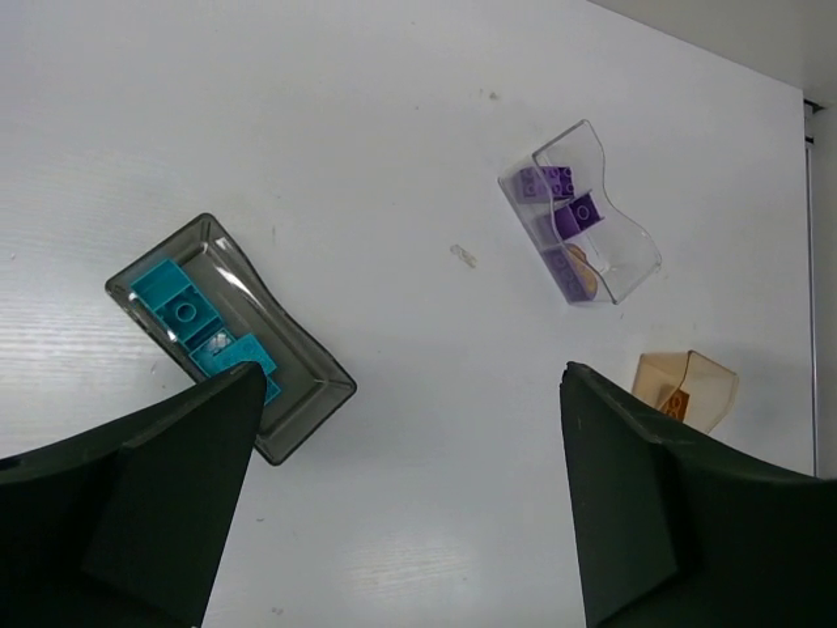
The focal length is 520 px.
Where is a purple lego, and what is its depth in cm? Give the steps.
Location: (530, 190)
Endpoints: (514, 185), (573, 185)
Apparent span = 573 − 514 = 59 px
Real span ≈ 6.2 cm
Depth = focal length × real span / apparent span = 520 × 6.2 / 59 = 54.6 cm
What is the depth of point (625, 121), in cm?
58.3
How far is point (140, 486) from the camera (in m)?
0.086
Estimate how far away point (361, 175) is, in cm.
44.9
